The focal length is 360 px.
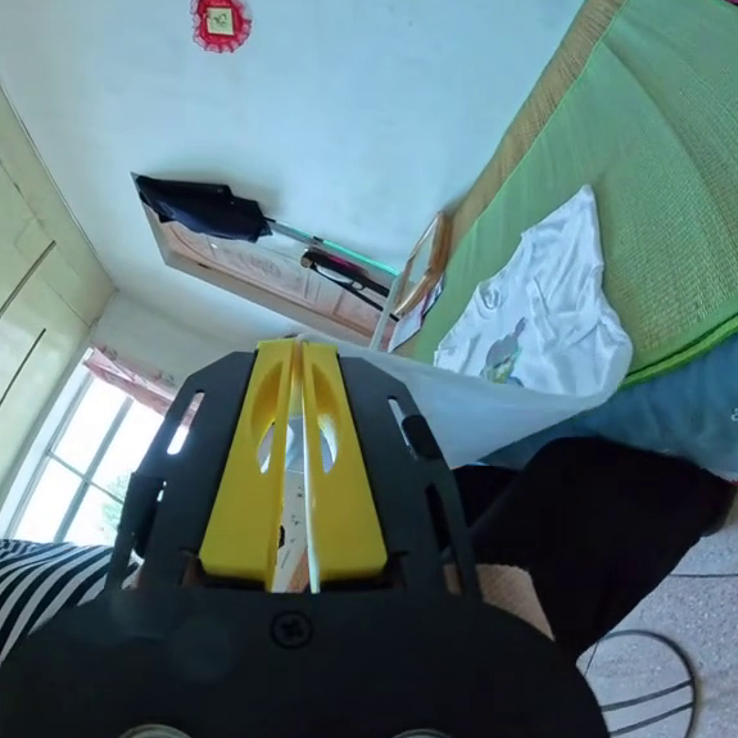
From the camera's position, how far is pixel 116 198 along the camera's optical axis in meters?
1.98

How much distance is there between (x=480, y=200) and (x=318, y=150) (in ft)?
2.40

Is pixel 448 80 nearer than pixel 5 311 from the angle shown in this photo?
Yes

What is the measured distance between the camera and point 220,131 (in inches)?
54.26

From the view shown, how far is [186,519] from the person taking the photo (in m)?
0.06

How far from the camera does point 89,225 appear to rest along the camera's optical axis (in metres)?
2.37

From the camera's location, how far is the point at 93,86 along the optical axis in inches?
44.54

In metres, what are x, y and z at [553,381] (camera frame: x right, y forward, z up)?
(0.277, 0.512, -0.020)

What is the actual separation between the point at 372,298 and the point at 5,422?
367.8 centimetres

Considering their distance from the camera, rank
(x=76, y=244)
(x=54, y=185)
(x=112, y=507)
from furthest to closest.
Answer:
(x=112, y=507) > (x=76, y=244) > (x=54, y=185)

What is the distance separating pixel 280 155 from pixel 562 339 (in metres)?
1.50

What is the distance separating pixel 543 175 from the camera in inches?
30.58

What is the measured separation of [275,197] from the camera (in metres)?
1.72

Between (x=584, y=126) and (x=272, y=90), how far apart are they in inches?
45.91

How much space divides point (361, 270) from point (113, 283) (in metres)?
3.08

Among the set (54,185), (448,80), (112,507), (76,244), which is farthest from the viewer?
(112,507)

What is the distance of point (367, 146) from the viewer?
52.48 inches

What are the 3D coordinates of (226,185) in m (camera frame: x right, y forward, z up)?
(-0.745, 1.706, 1.007)

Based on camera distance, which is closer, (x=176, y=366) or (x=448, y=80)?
(x=448, y=80)

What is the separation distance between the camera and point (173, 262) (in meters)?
2.66

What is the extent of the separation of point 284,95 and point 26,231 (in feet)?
7.88

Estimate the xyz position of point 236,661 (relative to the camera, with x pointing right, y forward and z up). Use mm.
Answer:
(-16, 40, -42)

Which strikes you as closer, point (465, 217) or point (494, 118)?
point (494, 118)
